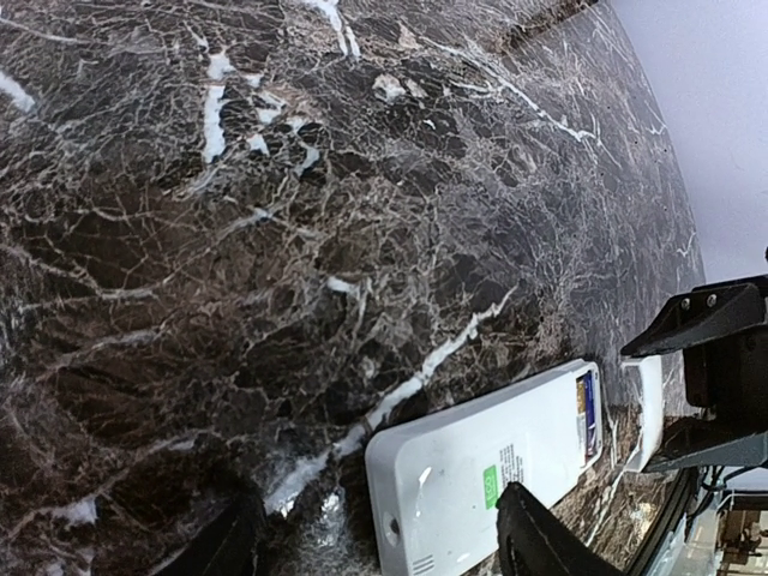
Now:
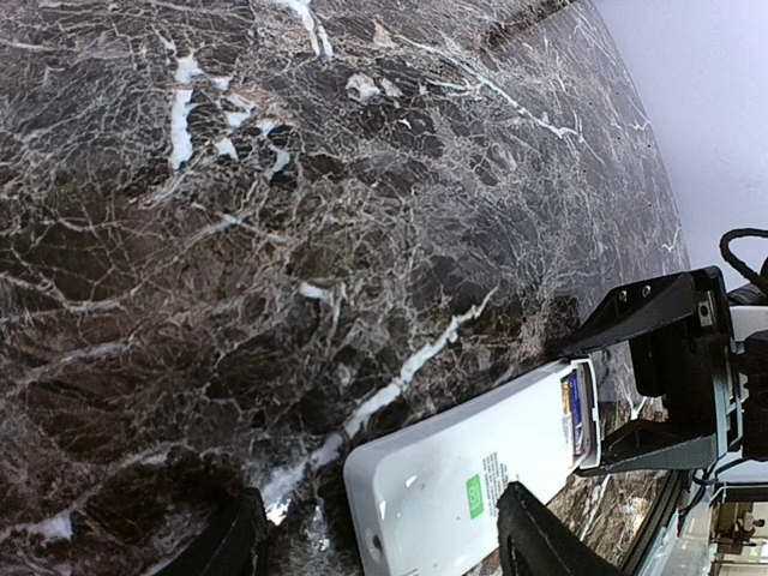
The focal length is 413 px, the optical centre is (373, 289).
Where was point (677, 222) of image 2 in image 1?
[692, 227]
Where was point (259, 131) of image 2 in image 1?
[290, 128]
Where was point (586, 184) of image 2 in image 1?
[603, 187]
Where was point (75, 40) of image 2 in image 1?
[108, 34]
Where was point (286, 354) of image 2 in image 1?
[313, 346]
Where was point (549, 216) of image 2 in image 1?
[567, 218]
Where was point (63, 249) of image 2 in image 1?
[96, 237]
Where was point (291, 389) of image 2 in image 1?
[316, 380]
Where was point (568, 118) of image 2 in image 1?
[586, 121]
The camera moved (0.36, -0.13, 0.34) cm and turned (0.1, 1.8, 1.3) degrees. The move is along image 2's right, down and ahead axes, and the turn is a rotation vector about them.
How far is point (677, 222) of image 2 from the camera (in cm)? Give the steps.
Same point in image 1: (692, 227)
Lens distortion: too large to triangulate
Estimated depth: about 49.3 cm
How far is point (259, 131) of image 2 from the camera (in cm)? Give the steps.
Same point in image 1: (290, 128)
Lens distortion: too large to triangulate
Estimated depth: about 11.5 cm
